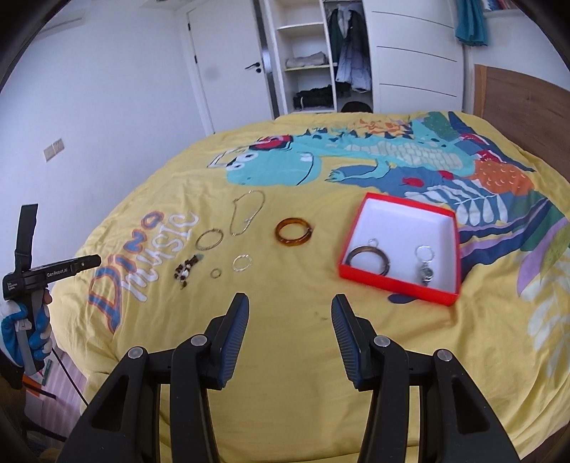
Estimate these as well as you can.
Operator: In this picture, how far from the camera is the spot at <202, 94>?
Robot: I'd say 191.1 cm.
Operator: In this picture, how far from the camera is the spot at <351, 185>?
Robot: I'd say 53.7 cm.
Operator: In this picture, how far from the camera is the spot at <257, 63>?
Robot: I'd say 149.0 cm.
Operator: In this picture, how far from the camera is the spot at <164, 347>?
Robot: I'd say 28.7 cm.
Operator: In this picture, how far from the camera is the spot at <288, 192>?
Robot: I'd say 55.8 cm.
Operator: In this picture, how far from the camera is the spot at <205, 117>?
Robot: I'd say 212.2 cm.
